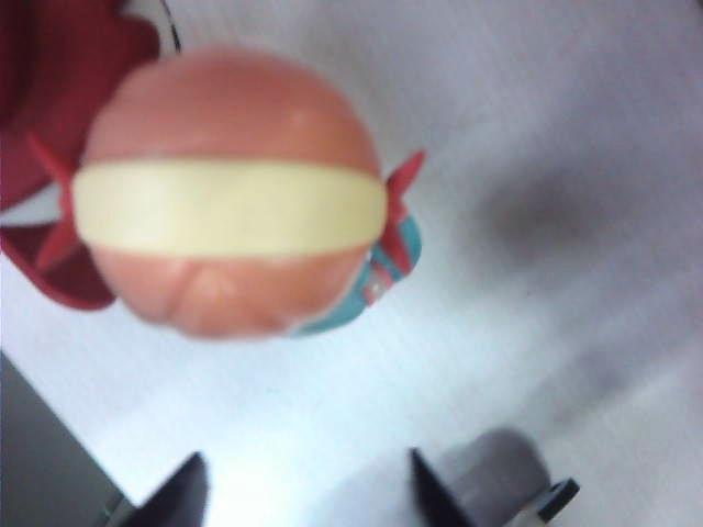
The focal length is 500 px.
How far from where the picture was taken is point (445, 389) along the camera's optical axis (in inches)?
6.25

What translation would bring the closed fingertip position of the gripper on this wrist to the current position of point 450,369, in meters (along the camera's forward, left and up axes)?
(0.062, -0.038, 0.003)

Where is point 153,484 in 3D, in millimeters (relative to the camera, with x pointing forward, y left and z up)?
(82, 34, -37)

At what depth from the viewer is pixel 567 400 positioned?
6.29 inches

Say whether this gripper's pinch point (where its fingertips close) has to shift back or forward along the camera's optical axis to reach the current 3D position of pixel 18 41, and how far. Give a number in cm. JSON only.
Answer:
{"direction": "back", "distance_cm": 1.8}

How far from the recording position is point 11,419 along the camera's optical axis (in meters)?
0.158

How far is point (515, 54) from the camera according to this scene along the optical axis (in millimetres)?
146

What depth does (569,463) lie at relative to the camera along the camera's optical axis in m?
0.163

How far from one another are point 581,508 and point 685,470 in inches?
1.43

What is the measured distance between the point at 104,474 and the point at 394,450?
0.093 metres

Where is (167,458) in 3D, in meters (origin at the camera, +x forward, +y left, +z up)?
(0.159, 0.060, -0.062)

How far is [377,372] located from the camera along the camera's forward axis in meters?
0.158

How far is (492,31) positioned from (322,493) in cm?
15.1

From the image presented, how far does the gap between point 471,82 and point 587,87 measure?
34mm

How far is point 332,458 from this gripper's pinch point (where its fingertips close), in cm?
7.0

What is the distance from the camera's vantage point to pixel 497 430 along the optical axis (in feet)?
0.528

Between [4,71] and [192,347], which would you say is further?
[192,347]

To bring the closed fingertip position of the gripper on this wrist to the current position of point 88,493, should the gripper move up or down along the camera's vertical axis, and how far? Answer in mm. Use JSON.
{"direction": "down", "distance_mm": 38}

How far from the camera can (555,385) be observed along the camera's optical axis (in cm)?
15.9

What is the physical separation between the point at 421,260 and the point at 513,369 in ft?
0.150

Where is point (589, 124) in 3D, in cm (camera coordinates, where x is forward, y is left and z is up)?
(14.9, -6.9, 4.1)

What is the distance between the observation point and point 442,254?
0.153 metres

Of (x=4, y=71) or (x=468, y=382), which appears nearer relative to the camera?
(x=4, y=71)

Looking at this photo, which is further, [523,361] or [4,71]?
[523,361]

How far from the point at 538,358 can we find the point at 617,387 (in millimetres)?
27
